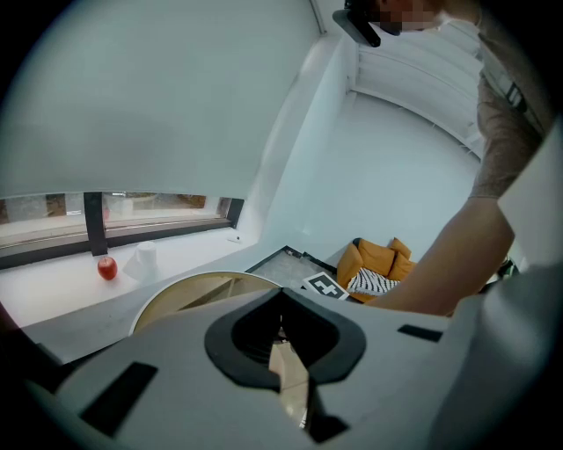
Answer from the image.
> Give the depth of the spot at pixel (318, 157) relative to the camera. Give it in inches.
Close to 54.9 in.
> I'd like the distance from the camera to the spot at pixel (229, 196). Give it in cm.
Looks like 80.9 cm.
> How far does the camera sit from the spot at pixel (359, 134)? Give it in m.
Around 1.427 m.
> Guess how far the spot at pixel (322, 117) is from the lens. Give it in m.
The depth is 0.999 m.
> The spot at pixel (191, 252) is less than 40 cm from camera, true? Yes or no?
No.
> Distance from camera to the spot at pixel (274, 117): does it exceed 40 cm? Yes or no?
Yes.
